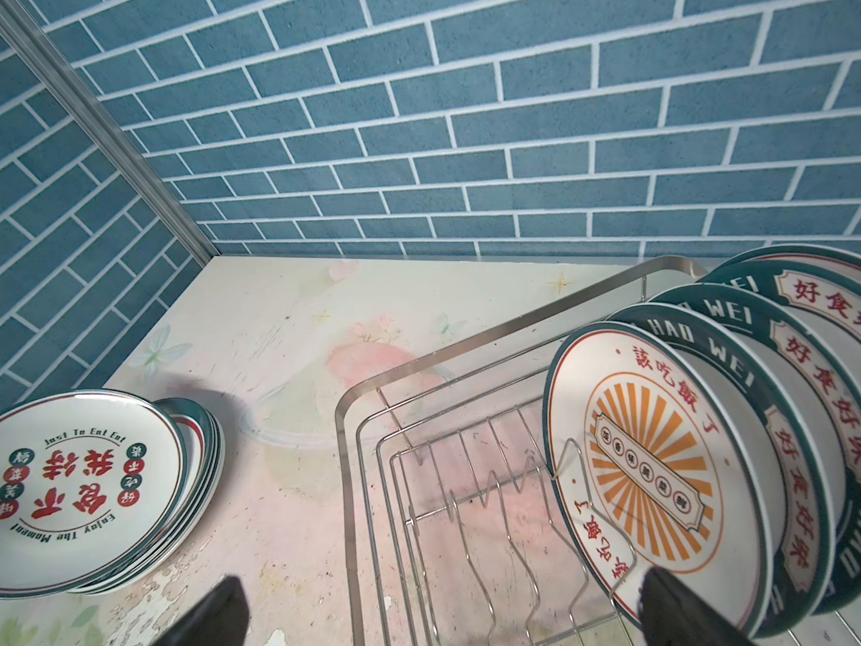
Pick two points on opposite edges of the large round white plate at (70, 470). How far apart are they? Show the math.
Actual span: about 17.9 cm
Edge pixels: (16, 406), (90, 578)
Span in the image = sqrt((90 - 16)^2 + (578 - 406)^2) = 187 px
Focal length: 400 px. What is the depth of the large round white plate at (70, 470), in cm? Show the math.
Depth = focal length * actual span / span in the image = 400 * 17.9 / 187 = 38.3 cm
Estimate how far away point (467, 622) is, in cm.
31.4
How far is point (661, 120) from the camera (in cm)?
38.5
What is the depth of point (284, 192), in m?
0.622
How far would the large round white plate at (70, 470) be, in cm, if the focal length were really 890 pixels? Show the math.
Depth = focal length * actual span / span in the image = 890 * 17.9 / 187 = 85.2 cm
